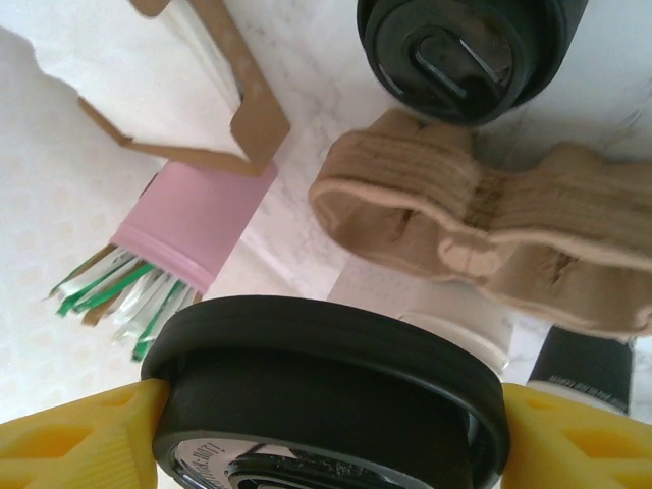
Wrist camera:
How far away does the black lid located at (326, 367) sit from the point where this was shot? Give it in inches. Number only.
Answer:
2.8
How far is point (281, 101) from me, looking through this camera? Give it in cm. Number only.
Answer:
33.0
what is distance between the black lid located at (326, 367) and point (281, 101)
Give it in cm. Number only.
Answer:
29.7
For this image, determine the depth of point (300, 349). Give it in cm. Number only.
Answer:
6.9
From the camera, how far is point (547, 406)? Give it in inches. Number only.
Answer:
3.0
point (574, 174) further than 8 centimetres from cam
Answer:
Yes
